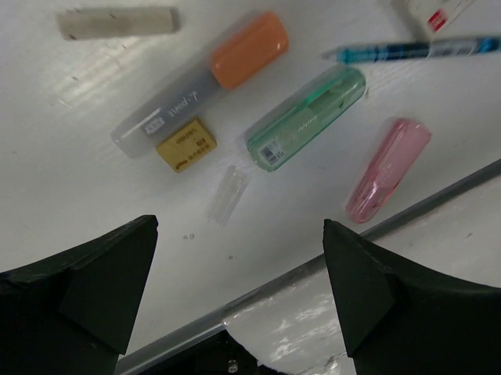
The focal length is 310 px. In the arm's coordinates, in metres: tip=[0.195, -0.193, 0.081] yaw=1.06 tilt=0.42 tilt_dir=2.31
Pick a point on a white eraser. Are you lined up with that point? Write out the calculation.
White eraser: pixel (91, 23)
Going straight down, the gripper lands at: (227, 165)
Gap right in the image ≈ -0.065 m
Gap up in the image ≈ 0.087 m
Image right, in the arm's axes = (cos(yaw), sin(yaw)) = (cos(1.06), sin(1.06)) = (0.489, 0.872)
Image up, in the arm's axes = (-sin(yaw), cos(yaw)) = (-0.872, 0.489)
Move = gap right × image right + gap up × image up = -0.065 × (0.489, 0.872) + 0.087 × (-0.872, 0.489) = (-0.108, -0.014) m
Target = tip + move = (0.195, -0.193) + (-0.108, -0.014) = (0.087, -0.207) m
Length of the move = √((-0.108)² + (-0.014)²) = 0.109 m
Lined up (within 0.02 m)? 0.109 ≥ 0.02, so no
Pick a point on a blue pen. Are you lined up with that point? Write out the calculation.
Blue pen: pixel (466, 46)
Going straight down, the gripper lands at: (227, 165)
Gap right in the image ≈ 0.147 m
Gap up in the image ≈ 0.077 m
Image right, in the arm's axes = (cos(yaw), sin(yaw)) = (cos(1.06), sin(1.06)) = (0.489, 0.872)
Image up, in the arm's axes = (-sin(yaw), cos(yaw)) = (-0.872, 0.489)
Move = gap right × image right + gap up × image up = 0.147 × (0.489, 0.872) + 0.077 × (-0.872, 0.489) = (0.005, 0.166) m
Target = tip + move = (0.195, -0.193) + (0.005, 0.166) = (0.200, -0.027) m
Length of the move = √(0.005² + 0.166²) = 0.166 m
Lined up (within 0.02 m)? 0.166 ≥ 0.02, so no
